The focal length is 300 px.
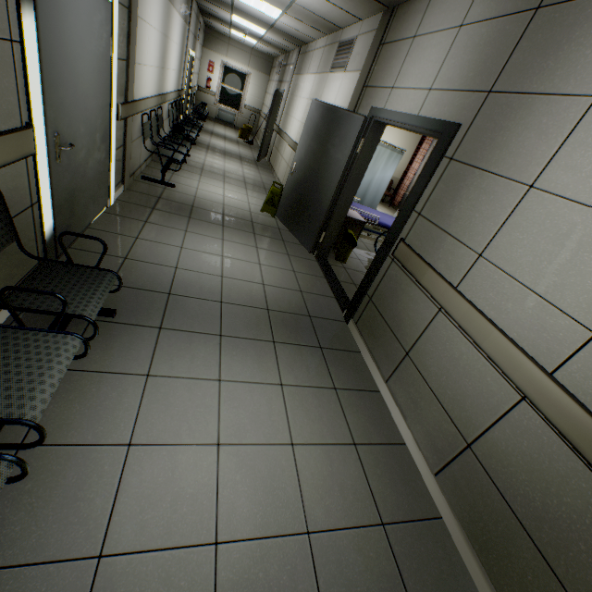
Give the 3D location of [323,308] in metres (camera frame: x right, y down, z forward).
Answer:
(0.34, 0.15, 3.63)

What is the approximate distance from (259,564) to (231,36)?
1603 centimetres

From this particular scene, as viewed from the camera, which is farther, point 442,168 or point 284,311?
point 284,311

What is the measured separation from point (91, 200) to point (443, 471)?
4143 mm

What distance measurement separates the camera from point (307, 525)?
167cm

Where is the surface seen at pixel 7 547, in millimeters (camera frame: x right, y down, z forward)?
(-1197, 1043, 1229)

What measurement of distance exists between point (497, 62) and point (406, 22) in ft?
6.40

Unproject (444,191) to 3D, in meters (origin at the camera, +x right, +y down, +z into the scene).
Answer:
(1.24, -0.88, 2.47)

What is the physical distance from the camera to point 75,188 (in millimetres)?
2797

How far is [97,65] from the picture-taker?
2.79 m

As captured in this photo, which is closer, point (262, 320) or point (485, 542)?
point (485, 542)

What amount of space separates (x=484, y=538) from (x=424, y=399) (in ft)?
2.78

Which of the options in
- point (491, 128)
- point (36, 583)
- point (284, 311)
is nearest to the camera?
point (36, 583)

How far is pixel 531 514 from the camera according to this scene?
154cm

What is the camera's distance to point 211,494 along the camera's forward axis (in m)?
1.63

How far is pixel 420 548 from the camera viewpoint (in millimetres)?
1768

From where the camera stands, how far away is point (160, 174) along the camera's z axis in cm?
560

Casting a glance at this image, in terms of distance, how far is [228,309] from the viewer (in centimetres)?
300

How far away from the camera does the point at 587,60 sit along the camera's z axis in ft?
5.41

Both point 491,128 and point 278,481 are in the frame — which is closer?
point 278,481

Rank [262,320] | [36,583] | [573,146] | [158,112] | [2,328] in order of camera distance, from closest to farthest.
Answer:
[36,583], [2,328], [573,146], [262,320], [158,112]

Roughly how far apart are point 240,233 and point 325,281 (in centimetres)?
154

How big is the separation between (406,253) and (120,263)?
281cm
